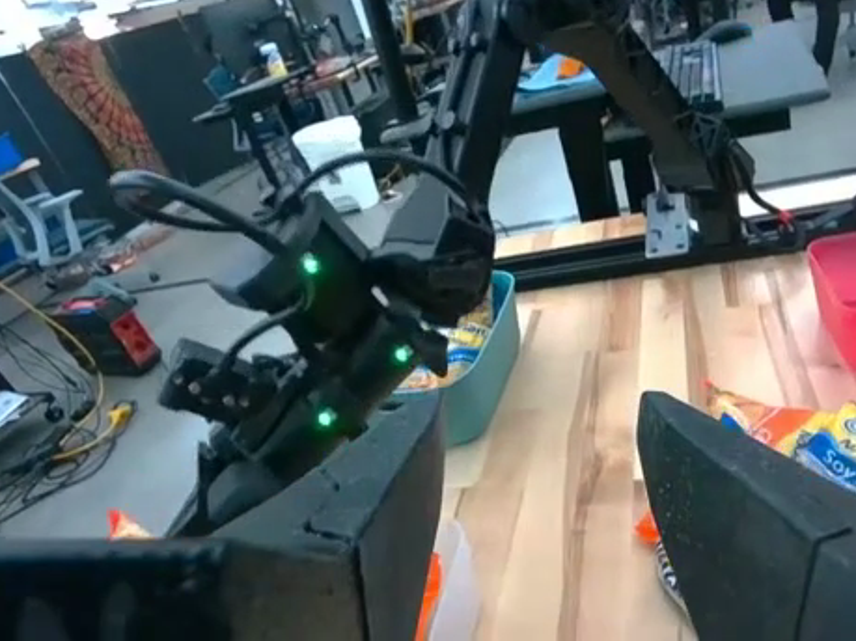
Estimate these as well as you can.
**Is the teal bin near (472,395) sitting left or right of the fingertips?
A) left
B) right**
A)

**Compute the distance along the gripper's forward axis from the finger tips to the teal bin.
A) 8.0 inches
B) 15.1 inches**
B)

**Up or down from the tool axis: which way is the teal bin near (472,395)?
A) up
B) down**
B)

